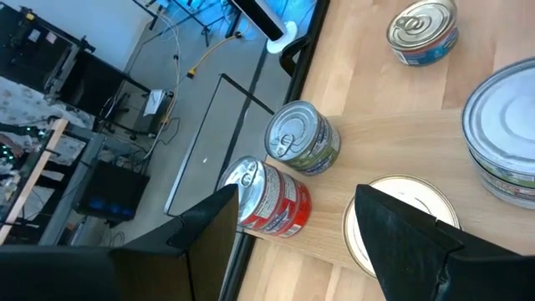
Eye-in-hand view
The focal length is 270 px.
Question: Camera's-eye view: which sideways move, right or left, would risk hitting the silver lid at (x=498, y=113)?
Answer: right

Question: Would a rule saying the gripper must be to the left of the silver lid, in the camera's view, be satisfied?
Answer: yes

